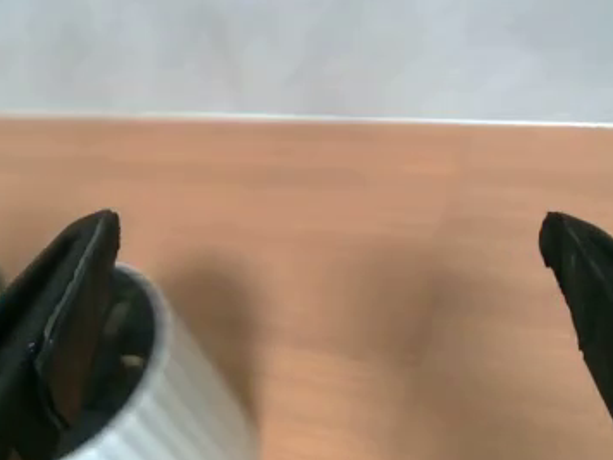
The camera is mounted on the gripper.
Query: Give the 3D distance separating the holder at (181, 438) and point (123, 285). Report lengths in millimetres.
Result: Around 109 mm, point to point.
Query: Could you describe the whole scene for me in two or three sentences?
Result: A brown, wood-like surface fills most of the view, with a pale grey area beyond its edge at the top. A whitish ribbed container with a dark interior is at the lower left, partly covered by a black gripper finger. Another black finger comes in from the right, and soft shadows fall across the surface.
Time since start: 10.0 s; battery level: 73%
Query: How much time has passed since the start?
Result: 10.0 seconds
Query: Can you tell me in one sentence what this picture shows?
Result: A blurry close-up shows a pale ribbed container with a dark inside at the lower left, on a brown wood-like surface, with dark gripper fingers at both sides.
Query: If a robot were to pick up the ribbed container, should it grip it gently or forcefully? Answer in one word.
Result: Gently
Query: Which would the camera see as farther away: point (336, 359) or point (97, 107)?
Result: It would be point (97, 107).
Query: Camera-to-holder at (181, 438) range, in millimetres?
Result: Around 344 mm.
